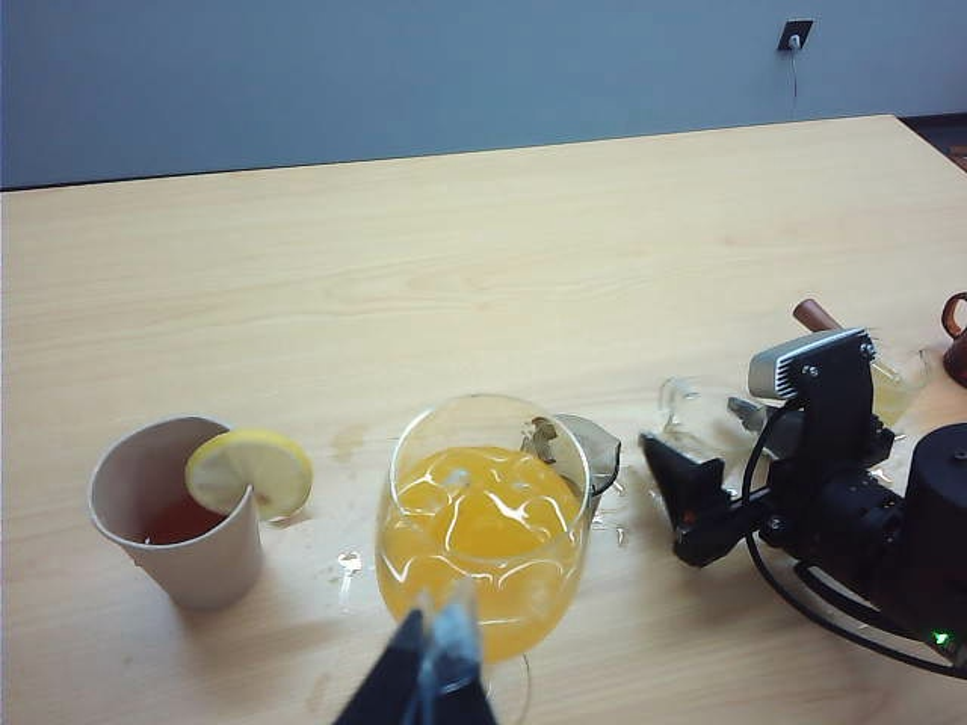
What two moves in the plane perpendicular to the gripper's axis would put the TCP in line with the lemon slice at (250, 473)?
Left 11.1 centimetres, down 12.7 centimetres
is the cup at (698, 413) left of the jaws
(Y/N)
N
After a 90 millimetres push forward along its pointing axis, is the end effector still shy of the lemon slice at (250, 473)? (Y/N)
Y
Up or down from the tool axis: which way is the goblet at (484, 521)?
Down
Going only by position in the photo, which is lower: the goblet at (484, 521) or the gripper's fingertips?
The gripper's fingertips
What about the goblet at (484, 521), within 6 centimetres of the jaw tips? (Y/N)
N
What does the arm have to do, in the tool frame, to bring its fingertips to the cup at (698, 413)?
Right 15.5 centimetres, down 19.7 centimetres, forward 36.2 centimetres
